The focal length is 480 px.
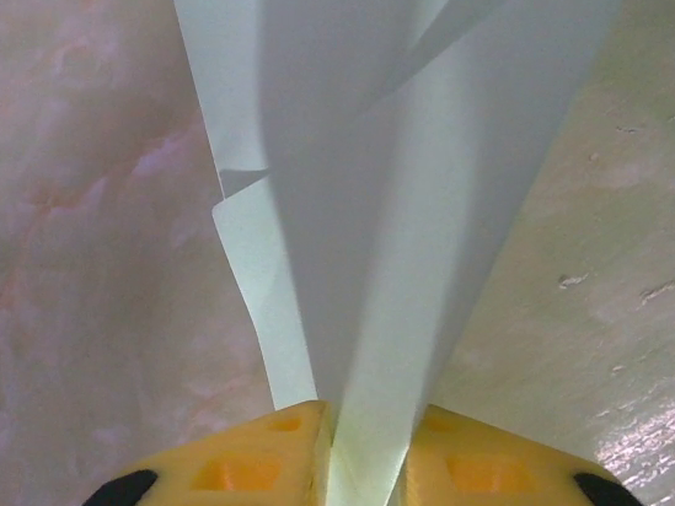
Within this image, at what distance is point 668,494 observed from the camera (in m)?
0.094

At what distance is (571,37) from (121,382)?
0.137m

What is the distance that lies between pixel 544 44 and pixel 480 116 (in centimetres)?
2.0

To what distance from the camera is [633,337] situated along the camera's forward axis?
0.096 m

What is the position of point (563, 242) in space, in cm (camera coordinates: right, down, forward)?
(4.8, -0.2, 10.0)

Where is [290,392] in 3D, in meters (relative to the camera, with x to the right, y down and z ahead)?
(-0.011, 0.033, 0.116)

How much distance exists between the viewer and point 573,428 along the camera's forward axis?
0.099m

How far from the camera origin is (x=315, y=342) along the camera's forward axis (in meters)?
0.114

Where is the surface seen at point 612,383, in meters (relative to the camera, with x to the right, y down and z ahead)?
(0.057, 0.027, 0.097)

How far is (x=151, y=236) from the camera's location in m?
0.128

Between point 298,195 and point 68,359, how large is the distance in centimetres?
7.9

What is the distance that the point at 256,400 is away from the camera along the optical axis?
11.9cm

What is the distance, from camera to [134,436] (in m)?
0.128

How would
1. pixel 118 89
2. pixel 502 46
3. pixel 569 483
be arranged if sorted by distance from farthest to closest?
1. pixel 118 89
2. pixel 502 46
3. pixel 569 483

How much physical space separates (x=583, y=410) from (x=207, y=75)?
0.389ft

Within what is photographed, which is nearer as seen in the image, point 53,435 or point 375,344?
point 375,344

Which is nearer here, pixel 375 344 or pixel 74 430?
pixel 375 344

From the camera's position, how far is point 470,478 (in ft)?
0.235

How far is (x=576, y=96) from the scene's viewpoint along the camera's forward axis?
100mm

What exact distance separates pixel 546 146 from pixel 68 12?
13.4cm

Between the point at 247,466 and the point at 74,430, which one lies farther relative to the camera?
the point at 74,430

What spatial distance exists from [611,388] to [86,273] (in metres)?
0.132

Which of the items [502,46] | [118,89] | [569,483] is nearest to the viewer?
[569,483]
